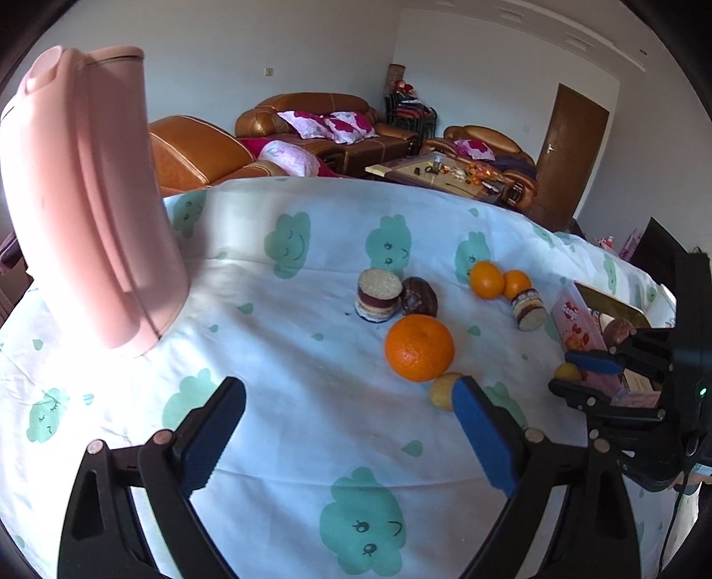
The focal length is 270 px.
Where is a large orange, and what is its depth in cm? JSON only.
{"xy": [418, 346], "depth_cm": 16.6}
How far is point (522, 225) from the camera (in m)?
0.271
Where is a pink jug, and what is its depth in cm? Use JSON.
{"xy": [127, 240], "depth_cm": 12.8}
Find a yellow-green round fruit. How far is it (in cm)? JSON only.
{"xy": [441, 390], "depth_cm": 16.0}
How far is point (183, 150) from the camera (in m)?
0.757
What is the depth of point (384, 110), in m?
3.454
